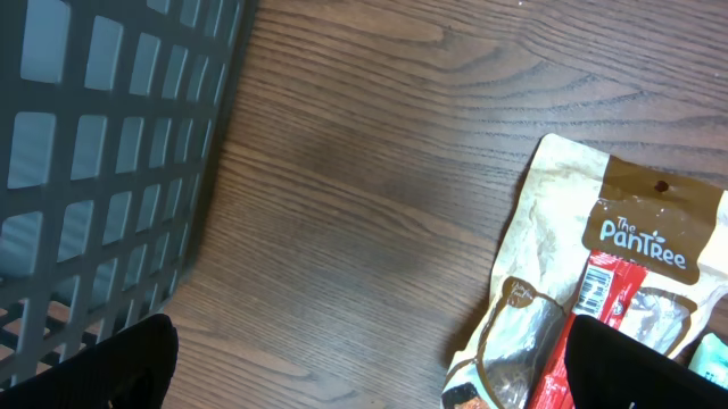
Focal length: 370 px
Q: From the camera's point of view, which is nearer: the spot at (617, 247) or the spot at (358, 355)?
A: It's the spot at (617, 247).
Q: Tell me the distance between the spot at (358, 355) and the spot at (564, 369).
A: ~23.4 cm
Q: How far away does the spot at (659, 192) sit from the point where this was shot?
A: It's roughly 23.0 cm from the lens.
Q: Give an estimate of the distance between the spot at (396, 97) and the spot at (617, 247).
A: Around 17.1 cm.
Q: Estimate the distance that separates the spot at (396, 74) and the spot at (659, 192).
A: My estimate is 18.5 cm.
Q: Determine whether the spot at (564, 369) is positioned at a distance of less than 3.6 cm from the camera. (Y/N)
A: N
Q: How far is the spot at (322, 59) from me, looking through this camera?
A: The depth is 26.4 cm.
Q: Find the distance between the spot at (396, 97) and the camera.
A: 26.0 cm.
